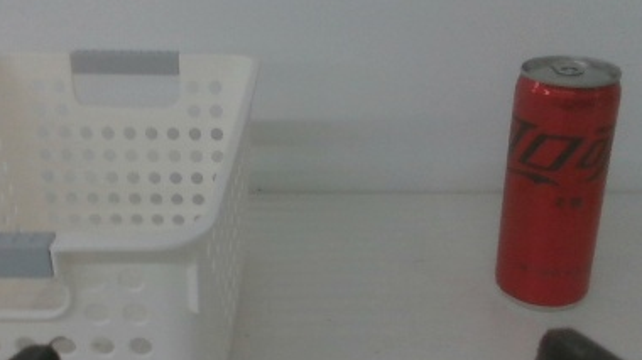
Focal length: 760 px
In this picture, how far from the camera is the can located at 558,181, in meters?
The depth is 0.423 m.

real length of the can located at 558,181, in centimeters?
14.8 cm, roughly.

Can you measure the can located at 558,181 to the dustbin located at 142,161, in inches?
10.9 in

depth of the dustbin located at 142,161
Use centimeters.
54.0 cm, roughly.

